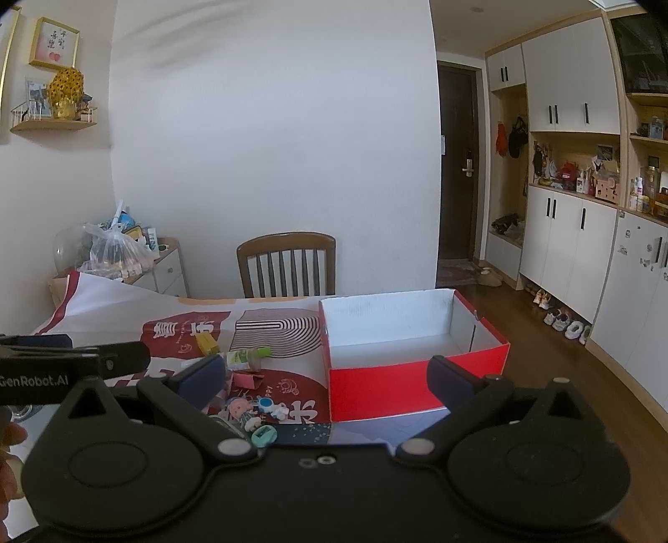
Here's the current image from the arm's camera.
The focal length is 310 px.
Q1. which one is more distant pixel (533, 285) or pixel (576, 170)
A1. It would be pixel (533, 285).

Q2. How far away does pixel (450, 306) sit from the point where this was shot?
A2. Approximately 60.2 centimeters.

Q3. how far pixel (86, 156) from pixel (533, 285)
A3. Around 326.6 centimeters.

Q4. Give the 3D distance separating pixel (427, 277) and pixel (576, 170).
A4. That's roughly 174.9 centimeters.

